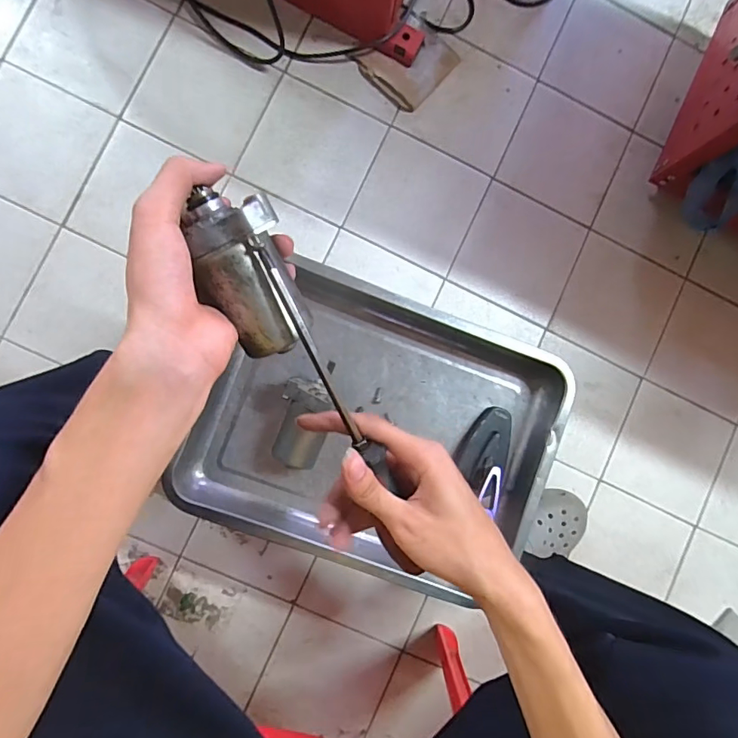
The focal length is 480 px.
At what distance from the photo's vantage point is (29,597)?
0.232m

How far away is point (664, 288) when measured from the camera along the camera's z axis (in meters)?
0.894

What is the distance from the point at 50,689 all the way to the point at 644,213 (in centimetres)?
102.6

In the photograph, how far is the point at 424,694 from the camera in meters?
0.819

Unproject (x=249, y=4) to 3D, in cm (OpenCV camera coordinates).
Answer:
(-20.6, -62.6, 83.1)

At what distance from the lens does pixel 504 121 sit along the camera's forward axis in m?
0.871

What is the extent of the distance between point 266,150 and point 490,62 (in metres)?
0.436

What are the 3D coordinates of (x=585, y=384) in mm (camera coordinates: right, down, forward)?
(389, 28, 870)

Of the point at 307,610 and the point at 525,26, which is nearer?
the point at 307,610

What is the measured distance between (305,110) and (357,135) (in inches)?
3.89

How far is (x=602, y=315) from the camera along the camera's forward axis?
0.882 metres

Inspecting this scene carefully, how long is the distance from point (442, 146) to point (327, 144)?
20.2 cm

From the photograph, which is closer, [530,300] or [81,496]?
[81,496]

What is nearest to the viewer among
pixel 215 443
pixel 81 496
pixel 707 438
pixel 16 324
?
pixel 81 496

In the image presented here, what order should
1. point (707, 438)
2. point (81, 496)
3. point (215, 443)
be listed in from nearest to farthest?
1. point (81, 496)
2. point (215, 443)
3. point (707, 438)

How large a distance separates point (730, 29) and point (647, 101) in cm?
14.5

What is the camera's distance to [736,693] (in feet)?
1.030

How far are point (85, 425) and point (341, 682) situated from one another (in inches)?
30.25

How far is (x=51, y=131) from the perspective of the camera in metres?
0.799

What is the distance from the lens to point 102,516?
9.61 inches

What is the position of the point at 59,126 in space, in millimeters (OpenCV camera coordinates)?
(-511, -401, 799)

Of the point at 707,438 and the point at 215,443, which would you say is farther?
the point at 707,438

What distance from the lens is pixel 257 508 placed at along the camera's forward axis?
544 millimetres
